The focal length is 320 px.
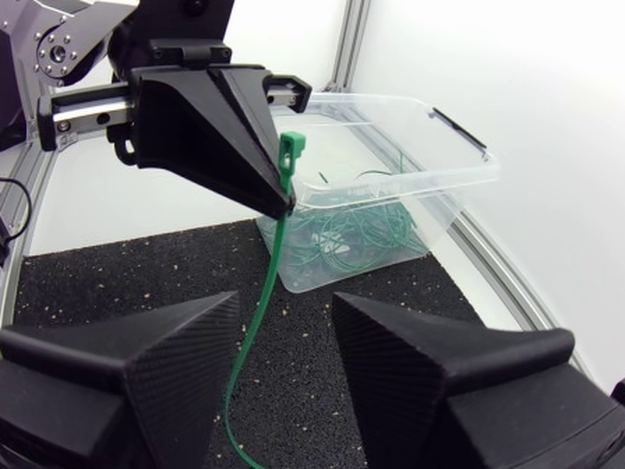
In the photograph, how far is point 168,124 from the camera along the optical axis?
0.12 m

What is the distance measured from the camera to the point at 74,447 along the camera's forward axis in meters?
0.03

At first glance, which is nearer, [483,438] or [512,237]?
[483,438]

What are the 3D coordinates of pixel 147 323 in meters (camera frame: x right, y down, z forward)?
(-0.042, 0.023, 0.071)

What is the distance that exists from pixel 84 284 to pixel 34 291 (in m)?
0.08

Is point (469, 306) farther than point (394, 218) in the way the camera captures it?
Yes

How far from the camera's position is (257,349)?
1.030ft

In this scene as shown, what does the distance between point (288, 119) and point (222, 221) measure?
0.18 metres

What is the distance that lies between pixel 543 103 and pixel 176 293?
0.56 metres

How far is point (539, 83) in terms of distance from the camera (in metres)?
0.34

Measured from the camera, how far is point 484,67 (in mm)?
418

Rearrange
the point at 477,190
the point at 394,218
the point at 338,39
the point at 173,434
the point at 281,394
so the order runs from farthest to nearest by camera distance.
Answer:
the point at 338,39, the point at 477,190, the point at 394,218, the point at 281,394, the point at 173,434

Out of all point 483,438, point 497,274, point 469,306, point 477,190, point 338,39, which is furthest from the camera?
point 338,39

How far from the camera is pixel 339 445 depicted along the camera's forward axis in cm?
25.5

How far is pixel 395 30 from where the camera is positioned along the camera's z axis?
569mm

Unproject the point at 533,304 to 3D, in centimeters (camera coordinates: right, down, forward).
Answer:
(34.0, 11.2, 39.2)

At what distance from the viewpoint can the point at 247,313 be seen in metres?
0.34

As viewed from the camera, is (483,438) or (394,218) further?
(394,218)

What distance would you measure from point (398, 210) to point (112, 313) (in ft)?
1.11

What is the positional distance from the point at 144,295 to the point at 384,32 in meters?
0.69

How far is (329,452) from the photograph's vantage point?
0.815ft

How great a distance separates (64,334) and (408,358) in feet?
0.24

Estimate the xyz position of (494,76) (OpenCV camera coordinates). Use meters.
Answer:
(0.302, -0.250, 0.407)
